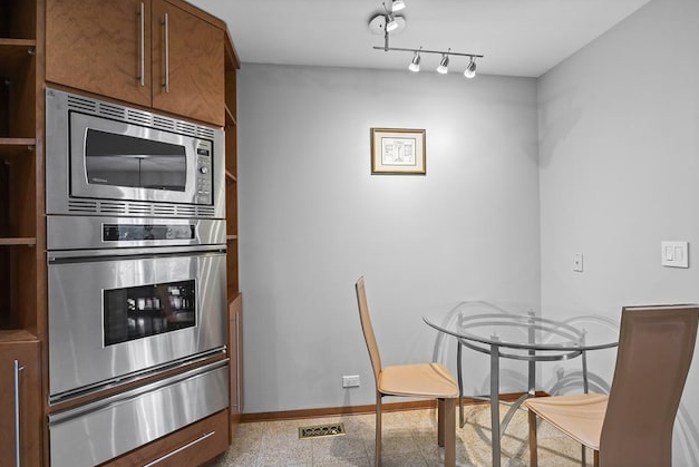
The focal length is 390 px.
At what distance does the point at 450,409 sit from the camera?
78.1 inches

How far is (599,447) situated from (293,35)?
2570 mm

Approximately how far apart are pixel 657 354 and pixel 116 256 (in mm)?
2190

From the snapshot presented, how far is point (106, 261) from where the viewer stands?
1.68 metres

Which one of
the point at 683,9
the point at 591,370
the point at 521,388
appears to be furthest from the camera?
the point at 521,388

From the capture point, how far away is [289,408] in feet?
9.06

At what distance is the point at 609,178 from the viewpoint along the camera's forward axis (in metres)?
2.38

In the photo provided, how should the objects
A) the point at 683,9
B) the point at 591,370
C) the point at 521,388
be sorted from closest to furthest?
the point at 683,9
the point at 591,370
the point at 521,388

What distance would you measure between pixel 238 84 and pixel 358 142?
95cm

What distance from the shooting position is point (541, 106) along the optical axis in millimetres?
3019

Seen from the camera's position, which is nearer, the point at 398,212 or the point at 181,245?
the point at 181,245

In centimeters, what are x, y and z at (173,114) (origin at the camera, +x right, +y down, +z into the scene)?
(-89, -60, 195)

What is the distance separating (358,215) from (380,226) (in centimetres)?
19

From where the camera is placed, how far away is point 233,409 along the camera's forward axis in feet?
7.59

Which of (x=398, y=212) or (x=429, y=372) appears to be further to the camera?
(x=398, y=212)

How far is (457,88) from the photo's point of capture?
2957 mm

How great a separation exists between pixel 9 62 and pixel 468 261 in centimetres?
286

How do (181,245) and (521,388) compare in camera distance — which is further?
(521,388)

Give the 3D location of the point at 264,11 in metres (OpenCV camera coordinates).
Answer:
(-0.47, -1.22, 2.12)

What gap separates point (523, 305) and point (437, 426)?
986 millimetres

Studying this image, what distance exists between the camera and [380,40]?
2.45 metres

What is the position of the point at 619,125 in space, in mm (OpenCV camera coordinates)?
(1604, -643, 2292)

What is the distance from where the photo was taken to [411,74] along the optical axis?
9.53 feet
